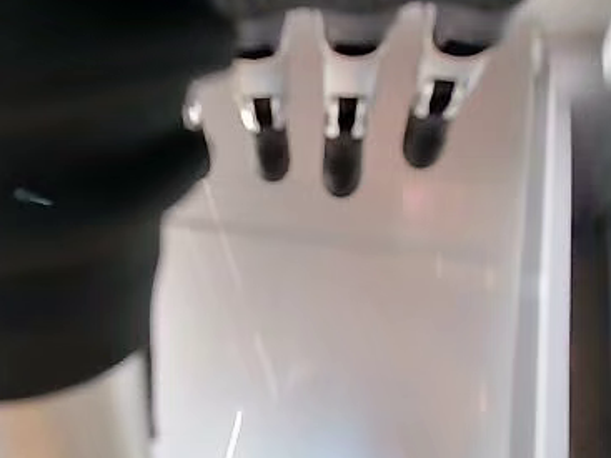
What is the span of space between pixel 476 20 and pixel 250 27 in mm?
54

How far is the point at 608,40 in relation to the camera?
2.595ft

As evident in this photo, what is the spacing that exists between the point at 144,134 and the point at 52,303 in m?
0.023

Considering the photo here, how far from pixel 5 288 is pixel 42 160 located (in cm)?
1.6

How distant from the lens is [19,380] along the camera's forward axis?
0.063 meters

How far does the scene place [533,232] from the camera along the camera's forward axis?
653 mm

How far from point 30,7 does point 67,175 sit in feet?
0.055

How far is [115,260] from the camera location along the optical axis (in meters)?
0.065

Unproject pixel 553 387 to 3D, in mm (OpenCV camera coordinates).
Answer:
(274, 176, 583)

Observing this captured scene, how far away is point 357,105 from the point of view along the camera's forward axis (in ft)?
0.582

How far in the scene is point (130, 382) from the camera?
2.84 inches

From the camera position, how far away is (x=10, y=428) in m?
0.064

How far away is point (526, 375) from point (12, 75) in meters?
0.594

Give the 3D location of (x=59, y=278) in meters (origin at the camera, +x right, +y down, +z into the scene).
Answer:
(-0.030, 0.006, 0.062)

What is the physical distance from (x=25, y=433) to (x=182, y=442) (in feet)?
1.661

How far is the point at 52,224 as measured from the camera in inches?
2.34

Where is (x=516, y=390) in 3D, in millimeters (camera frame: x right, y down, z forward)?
(217, 166, 538)

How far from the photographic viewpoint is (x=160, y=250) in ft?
0.238
